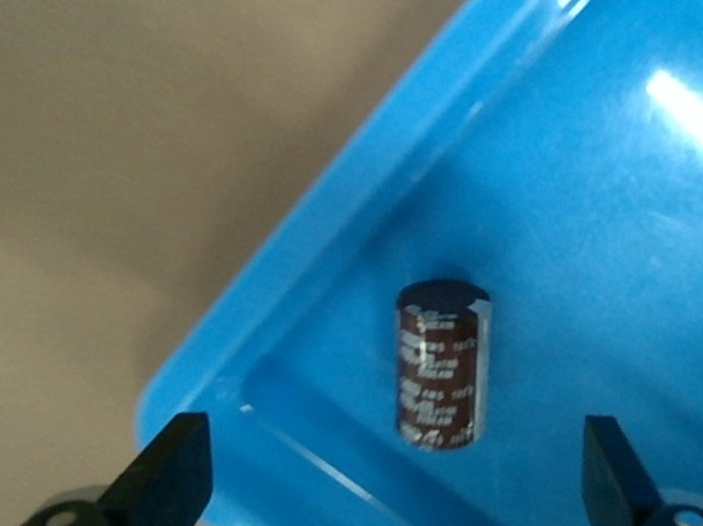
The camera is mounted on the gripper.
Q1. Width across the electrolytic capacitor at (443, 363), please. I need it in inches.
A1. 1 in

